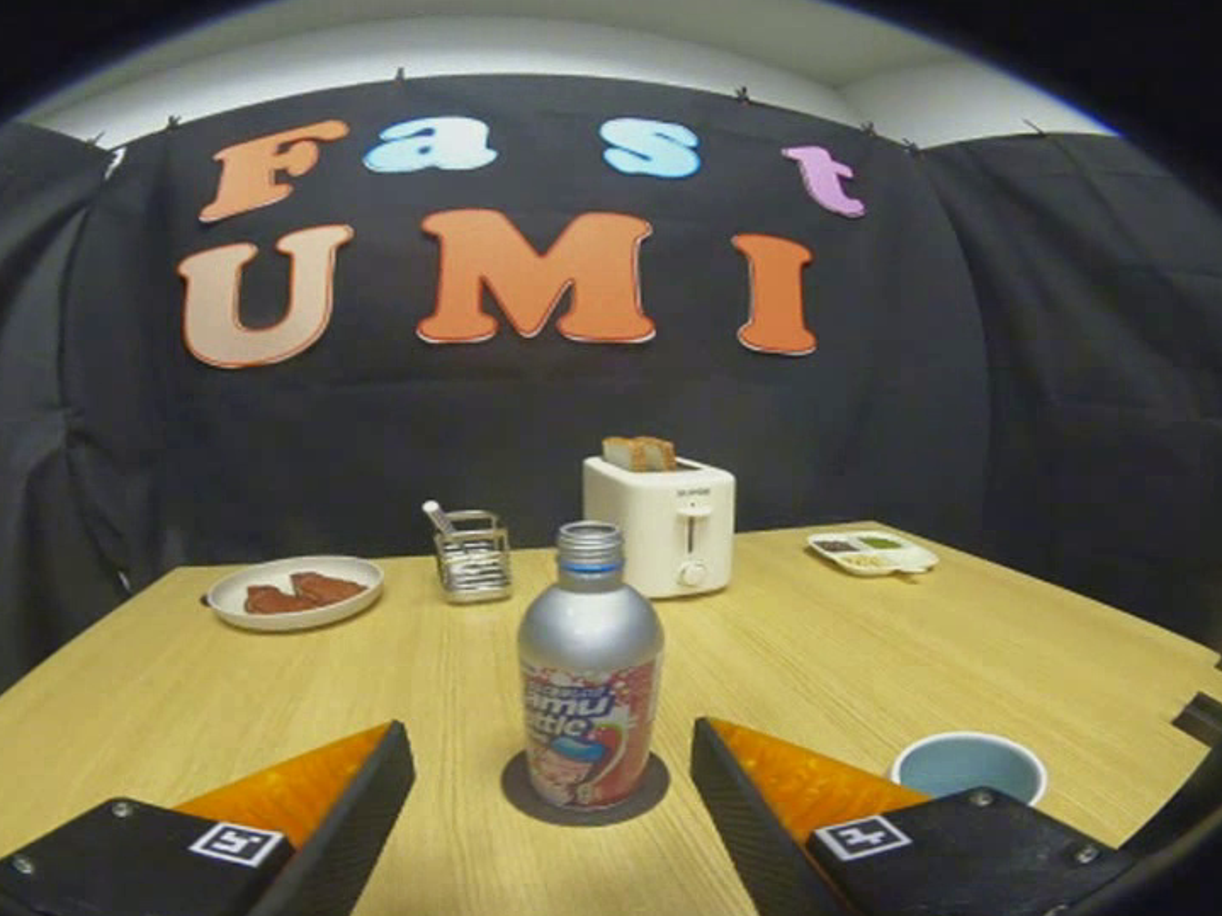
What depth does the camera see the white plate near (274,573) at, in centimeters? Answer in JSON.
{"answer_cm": 60.6}
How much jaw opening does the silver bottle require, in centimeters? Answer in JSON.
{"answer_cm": 6.0}
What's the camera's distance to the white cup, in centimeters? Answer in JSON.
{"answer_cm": 17.4}
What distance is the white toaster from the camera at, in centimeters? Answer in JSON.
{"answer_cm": 51.4}
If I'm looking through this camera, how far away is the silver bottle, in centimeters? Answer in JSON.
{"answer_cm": 21.8}
